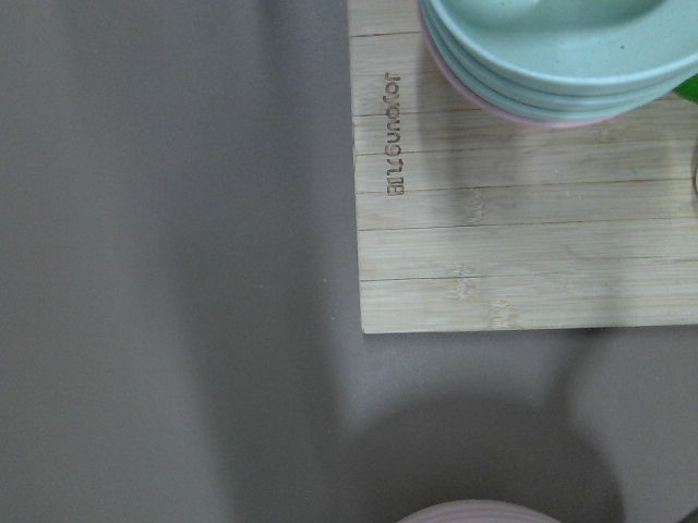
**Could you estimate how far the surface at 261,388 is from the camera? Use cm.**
roughly 33.7 cm

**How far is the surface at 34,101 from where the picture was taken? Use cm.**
roughly 32.5 cm

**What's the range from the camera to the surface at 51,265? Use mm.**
roughly 337 mm

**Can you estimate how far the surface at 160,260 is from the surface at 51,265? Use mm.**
roughly 75 mm

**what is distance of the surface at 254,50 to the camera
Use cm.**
roughly 31.3 cm

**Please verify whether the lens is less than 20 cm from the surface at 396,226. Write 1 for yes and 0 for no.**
0

